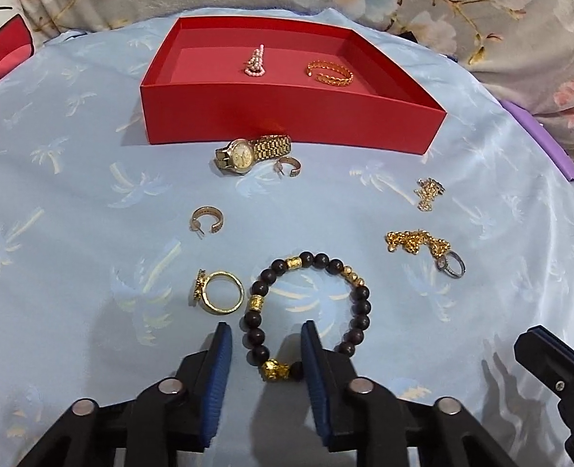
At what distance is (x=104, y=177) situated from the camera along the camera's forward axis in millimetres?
170

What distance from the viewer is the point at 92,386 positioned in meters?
0.10

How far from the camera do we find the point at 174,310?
126 millimetres

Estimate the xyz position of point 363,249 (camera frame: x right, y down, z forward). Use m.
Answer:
(0.045, 0.009, 0.169)

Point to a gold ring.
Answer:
(218, 291)

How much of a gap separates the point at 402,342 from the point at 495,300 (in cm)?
8.9

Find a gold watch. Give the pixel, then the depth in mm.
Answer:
(252, 152), 192 mm

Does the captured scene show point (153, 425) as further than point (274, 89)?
No

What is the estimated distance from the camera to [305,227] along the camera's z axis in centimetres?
17.1

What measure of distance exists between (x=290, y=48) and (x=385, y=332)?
38.7 cm

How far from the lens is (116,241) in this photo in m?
0.14

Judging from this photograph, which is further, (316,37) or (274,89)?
(316,37)

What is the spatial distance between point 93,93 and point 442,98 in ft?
1.49

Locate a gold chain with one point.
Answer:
(416, 241)

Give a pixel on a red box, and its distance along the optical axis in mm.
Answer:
(289, 117), 203 mm

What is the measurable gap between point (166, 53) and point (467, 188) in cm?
31.1

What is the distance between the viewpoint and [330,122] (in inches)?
8.34

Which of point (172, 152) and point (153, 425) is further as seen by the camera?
point (172, 152)

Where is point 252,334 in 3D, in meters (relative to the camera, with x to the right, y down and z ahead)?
(-0.015, 0.044, 0.122)

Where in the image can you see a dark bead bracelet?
[360, 299]

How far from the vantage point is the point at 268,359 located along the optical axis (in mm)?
119

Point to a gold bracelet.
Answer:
[330, 73]

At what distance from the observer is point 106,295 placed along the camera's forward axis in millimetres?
122
